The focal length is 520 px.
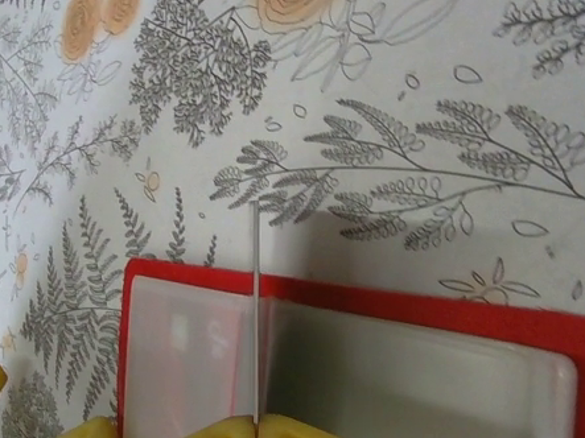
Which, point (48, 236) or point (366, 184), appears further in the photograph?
point (48, 236)

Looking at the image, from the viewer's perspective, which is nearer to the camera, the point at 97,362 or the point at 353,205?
the point at 353,205

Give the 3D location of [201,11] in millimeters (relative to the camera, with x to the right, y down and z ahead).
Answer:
(-33, -75, 187)

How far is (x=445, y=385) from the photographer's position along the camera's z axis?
105 millimetres

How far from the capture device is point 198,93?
182 mm

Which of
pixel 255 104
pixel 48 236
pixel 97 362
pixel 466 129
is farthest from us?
pixel 48 236

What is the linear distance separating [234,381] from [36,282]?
0.16m

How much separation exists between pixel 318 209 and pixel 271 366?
0.145 ft

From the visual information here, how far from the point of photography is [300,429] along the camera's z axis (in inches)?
3.22

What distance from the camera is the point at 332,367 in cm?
12.4

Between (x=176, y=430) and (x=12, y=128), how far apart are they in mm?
231

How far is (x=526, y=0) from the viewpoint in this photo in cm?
11.2

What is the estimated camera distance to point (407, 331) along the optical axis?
0.367 feet

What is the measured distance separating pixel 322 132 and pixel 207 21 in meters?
0.07

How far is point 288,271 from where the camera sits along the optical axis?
144 mm

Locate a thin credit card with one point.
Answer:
[256,314]

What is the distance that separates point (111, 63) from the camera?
22.7 cm

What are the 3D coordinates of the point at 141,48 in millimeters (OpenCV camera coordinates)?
(-62, -70, 212)
